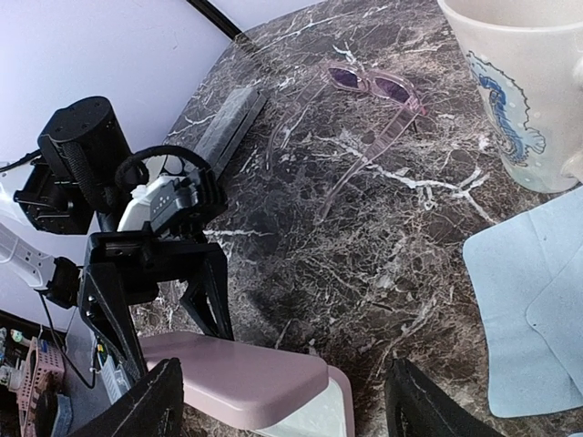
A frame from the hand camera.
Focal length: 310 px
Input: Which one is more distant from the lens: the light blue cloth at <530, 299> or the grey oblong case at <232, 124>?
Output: The grey oblong case.
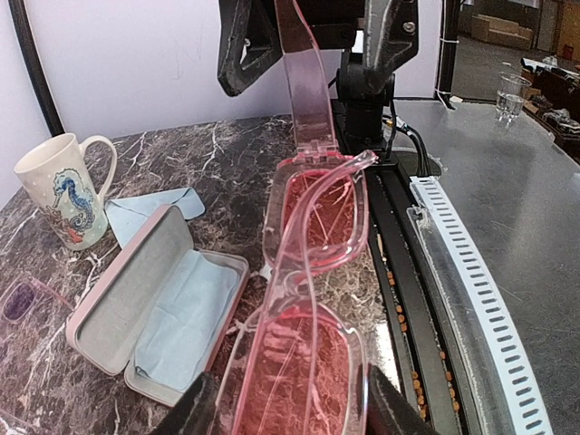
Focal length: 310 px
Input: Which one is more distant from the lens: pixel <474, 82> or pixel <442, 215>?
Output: Pixel <474, 82>.
